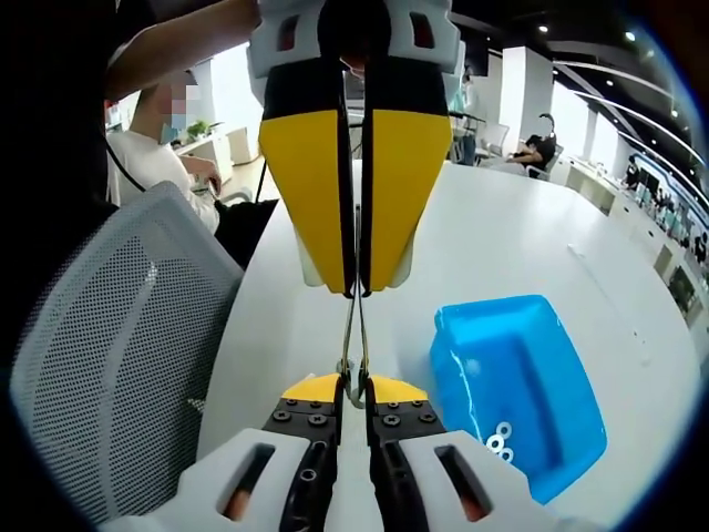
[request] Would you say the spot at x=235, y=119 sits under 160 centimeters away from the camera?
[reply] no
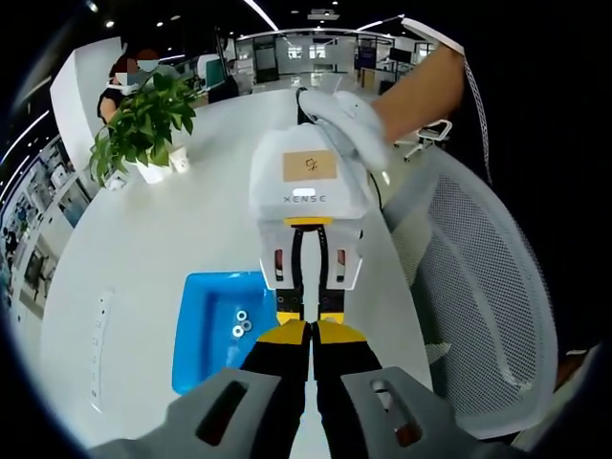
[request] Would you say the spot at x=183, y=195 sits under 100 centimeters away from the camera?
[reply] yes
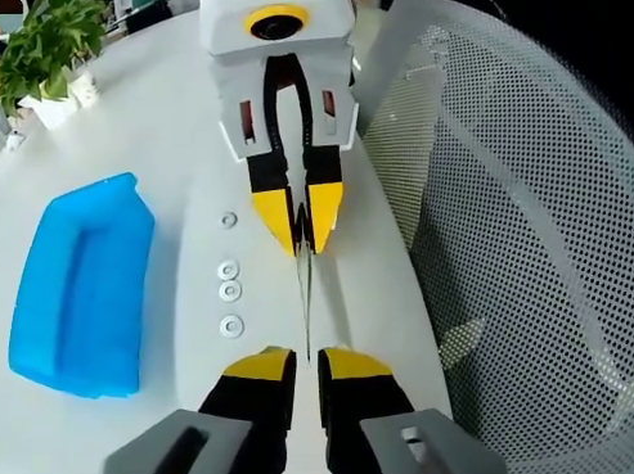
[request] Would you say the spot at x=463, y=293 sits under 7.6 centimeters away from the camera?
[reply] no
